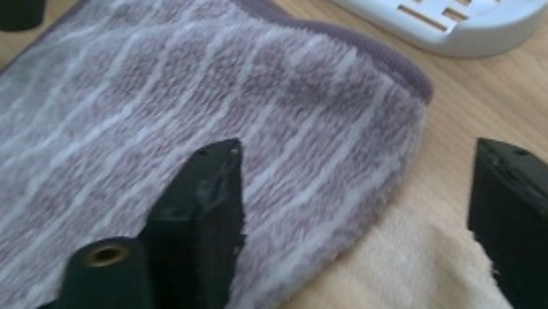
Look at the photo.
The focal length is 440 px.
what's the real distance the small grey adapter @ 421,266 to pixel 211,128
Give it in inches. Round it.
Not in view
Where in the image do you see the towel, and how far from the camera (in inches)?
142,128, 6 inches
